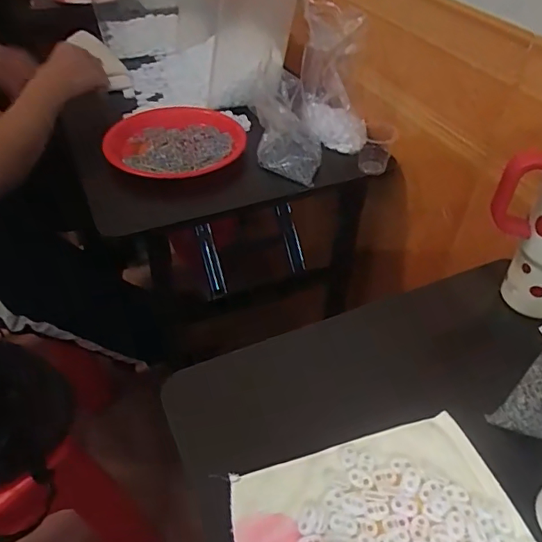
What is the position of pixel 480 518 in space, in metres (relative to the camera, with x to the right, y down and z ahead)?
(0.175, 0.207, 0.417)

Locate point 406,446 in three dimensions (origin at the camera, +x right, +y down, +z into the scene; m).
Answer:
(0.126, 0.163, 0.465)

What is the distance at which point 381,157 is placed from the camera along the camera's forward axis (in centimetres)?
86.1

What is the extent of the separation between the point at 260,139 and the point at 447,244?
37.2cm

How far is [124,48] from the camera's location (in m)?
1.308

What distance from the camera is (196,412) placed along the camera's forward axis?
0.530 m

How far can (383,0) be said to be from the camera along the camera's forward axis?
793 mm

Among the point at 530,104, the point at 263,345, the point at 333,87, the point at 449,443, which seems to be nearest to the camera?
the point at 449,443

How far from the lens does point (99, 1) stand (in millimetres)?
1438

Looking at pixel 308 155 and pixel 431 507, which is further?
pixel 308 155

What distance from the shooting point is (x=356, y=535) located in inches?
15.80

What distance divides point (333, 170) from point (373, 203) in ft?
0.365

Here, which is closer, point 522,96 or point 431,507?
point 431,507

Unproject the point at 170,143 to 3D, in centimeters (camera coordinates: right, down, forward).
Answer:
(-18.1, -23.0, 90.0)

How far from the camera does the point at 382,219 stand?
0.954m

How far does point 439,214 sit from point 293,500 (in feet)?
1.982

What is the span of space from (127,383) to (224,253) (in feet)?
1.441

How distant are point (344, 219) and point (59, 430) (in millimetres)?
611

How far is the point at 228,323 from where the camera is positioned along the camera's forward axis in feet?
3.381

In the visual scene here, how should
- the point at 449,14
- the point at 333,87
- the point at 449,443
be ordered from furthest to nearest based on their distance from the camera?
1. the point at 333,87
2. the point at 449,14
3. the point at 449,443

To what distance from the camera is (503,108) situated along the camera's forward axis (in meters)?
0.650

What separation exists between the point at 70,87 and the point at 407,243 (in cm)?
66.0

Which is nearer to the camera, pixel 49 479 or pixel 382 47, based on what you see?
pixel 49 479
